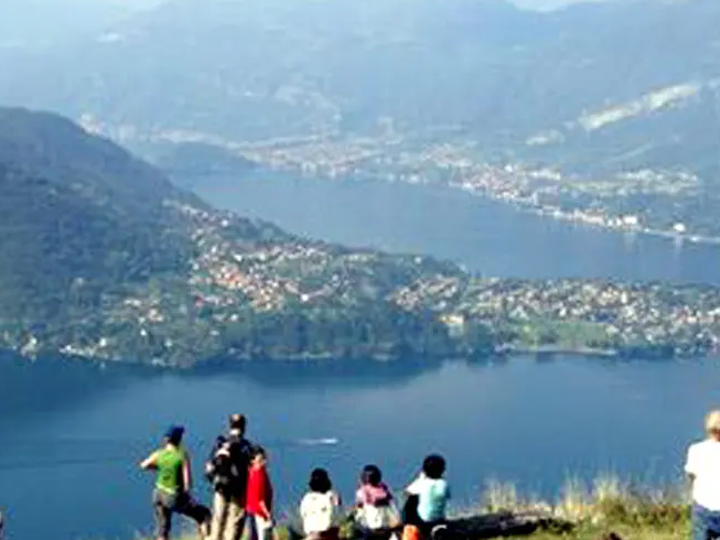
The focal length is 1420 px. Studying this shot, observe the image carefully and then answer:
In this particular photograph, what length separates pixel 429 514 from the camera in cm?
1561

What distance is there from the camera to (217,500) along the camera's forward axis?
589 inches

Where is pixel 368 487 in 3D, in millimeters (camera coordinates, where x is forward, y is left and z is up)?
(16277, -95, -2490)

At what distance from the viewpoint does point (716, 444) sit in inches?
459

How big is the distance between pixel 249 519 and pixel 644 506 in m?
5.12

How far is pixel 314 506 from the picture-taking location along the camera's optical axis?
52.5 ft

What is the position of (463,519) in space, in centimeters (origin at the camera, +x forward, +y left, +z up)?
(1653, -119, -288)

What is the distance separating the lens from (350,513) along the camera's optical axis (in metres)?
17.5

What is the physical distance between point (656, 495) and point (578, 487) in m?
1.16

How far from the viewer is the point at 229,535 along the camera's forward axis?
49.6 feet

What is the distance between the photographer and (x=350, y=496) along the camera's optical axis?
71.2 m

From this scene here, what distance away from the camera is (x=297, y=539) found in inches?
651

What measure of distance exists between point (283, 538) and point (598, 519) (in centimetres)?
363

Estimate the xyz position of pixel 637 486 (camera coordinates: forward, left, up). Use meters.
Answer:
(18.83, -3.59, -2.82)

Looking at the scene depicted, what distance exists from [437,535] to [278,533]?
2022mm

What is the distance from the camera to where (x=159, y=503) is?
1533cm
